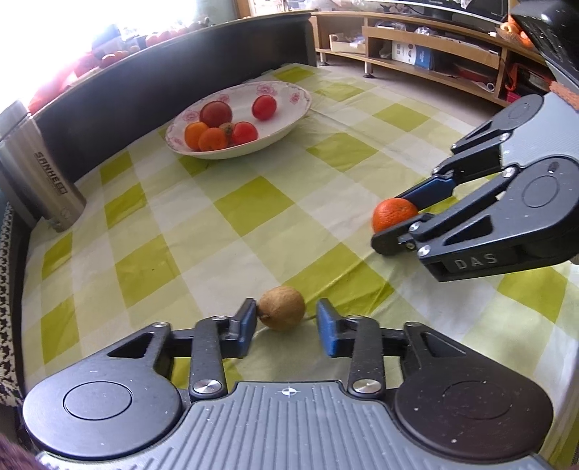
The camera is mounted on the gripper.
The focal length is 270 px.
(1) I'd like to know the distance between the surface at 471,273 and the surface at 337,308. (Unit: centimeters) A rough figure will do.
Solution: Roughly 9 centimeters in a straight line.
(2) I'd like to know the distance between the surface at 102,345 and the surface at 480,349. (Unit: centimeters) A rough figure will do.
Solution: Roughly 27 centimeters in a straight line.
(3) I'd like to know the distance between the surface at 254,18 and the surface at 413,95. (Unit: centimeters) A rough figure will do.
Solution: Roughly 100 centimeters in a straight line.
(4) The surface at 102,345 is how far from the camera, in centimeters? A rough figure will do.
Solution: 16 centimeters.
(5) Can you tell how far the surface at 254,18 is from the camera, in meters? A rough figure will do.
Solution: Somewhere near 0.34 meters.
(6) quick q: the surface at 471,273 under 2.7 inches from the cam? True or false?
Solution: False.
